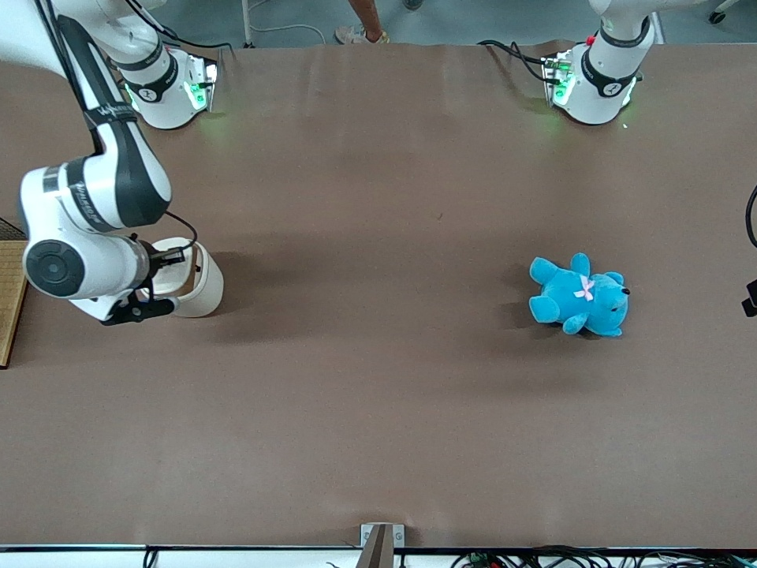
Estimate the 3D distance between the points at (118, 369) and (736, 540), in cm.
124.1
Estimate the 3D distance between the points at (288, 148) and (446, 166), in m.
0.387
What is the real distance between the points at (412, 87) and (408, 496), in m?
0.959
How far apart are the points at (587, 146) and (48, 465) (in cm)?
136.9
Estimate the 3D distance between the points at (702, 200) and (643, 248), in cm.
19.0
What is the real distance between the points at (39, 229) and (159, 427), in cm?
55.5
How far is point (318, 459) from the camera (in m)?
1.013
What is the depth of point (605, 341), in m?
1.082
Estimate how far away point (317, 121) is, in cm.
128.3
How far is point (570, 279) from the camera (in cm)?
103.9
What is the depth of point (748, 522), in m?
0.955
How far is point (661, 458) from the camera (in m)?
1.005
